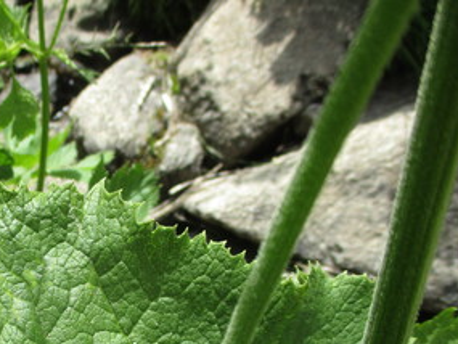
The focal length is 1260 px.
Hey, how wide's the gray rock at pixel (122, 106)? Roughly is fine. Just about 100 mm.
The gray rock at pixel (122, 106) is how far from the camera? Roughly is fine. Estimated at 1115 mm.
